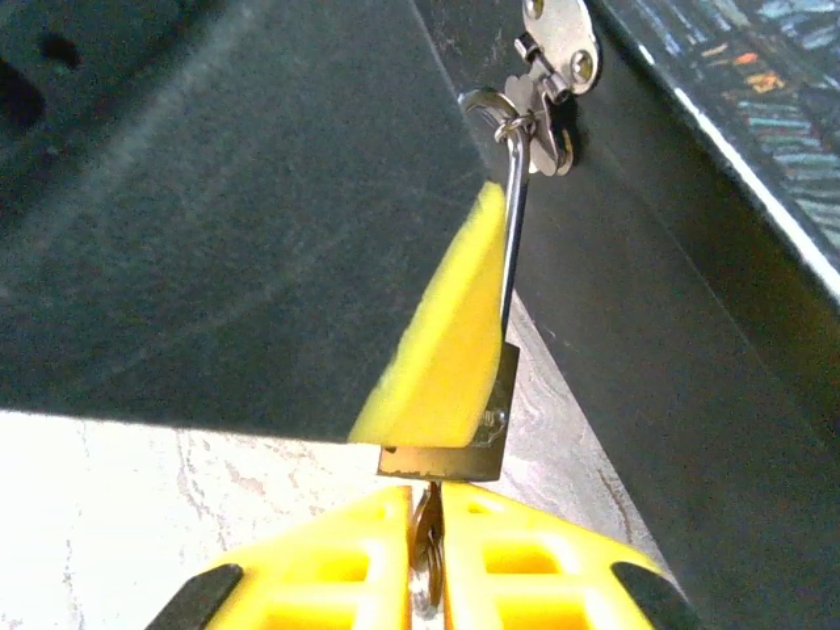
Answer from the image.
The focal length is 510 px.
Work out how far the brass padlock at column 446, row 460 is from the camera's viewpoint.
8.6cm

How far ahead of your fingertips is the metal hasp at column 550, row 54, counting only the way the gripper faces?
4.0cm

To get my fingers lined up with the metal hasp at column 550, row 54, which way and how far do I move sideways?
right 2.4cm

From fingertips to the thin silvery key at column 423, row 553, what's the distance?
0.7cm

